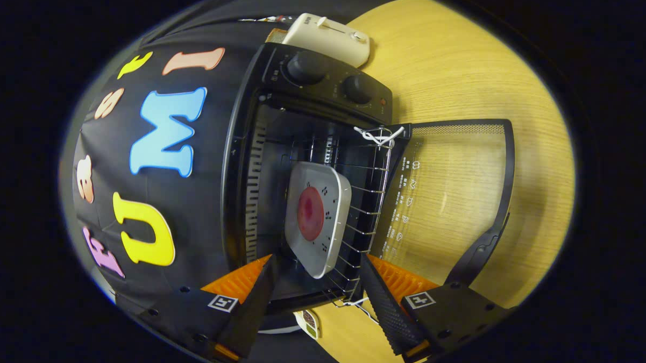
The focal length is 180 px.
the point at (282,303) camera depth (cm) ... 15.5
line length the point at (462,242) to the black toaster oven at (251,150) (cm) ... 21.7
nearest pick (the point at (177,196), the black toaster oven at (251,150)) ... black toaster oven at (251,150)
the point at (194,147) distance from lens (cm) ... 48.3
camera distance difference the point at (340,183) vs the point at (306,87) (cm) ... 3.5
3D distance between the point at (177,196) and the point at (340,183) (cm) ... 60.4
